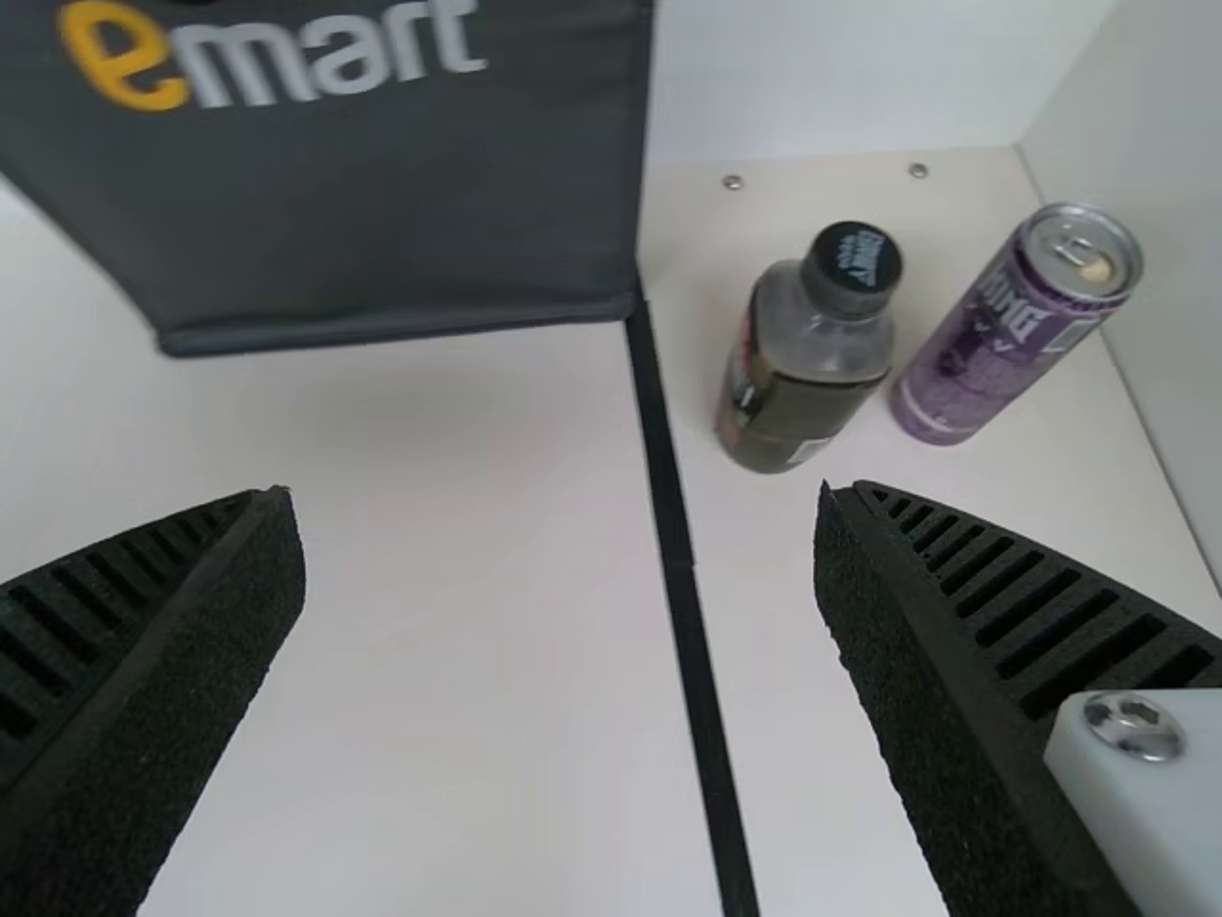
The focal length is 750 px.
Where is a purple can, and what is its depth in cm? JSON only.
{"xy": [1066, 268], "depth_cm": 32.8}
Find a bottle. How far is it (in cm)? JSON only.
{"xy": [816, 339], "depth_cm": 32.8}
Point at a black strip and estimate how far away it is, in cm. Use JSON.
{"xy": [715, 768], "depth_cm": 37.9}
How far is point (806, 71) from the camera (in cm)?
48.7
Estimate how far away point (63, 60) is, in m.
0.28
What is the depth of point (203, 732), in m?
0.09
